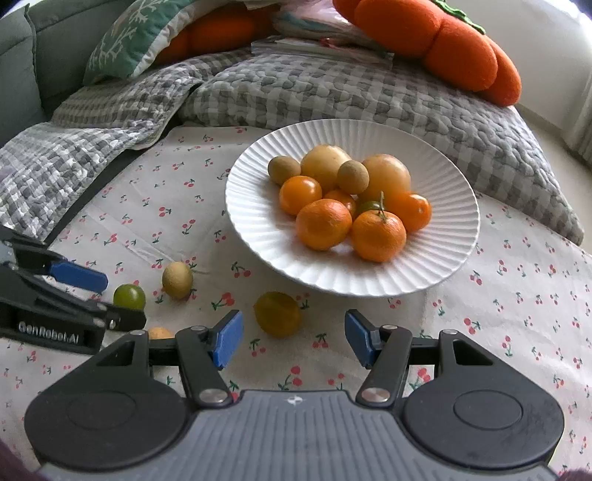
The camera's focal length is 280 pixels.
The plate @ 444,255 and the dull yellow fruit @ 278,313 are 0.120 meters apart.
Of pixel 205,56 and the green fruit @ 128,296, the lower depth value goes to the green fruit @ 128,296.
For the plate @ 444,255 versus pixel 155,195, the deeper object is pixel 155,195.
The range from the camera to the dull yellow fruit @ 278,313 is 0.172 meters.
Relative to the camera, pixel 332,104 sits at a depth of 0.292 meters.
From the viewpoint of this photo, pixel 207,98 is 0.329 meters away.
Pixel 253,63 is at a depth of 0.351 meters.
